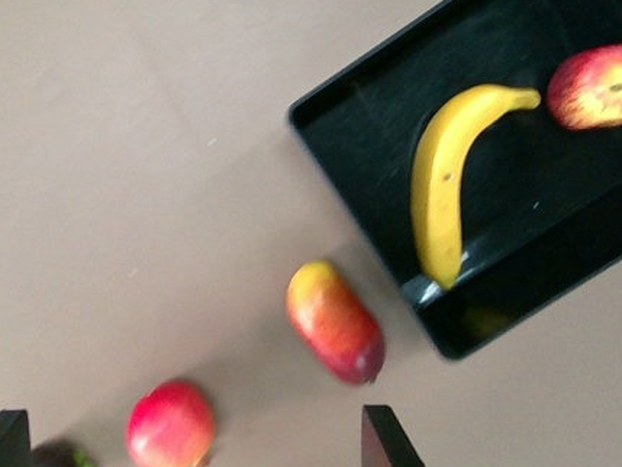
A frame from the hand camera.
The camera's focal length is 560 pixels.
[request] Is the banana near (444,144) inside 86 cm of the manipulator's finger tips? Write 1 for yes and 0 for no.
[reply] 1
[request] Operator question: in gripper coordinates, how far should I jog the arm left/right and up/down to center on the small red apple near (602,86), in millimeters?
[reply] Right by 303 mm / up by 134 mm
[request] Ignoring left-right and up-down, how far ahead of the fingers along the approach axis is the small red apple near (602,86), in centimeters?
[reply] 29.3 cm
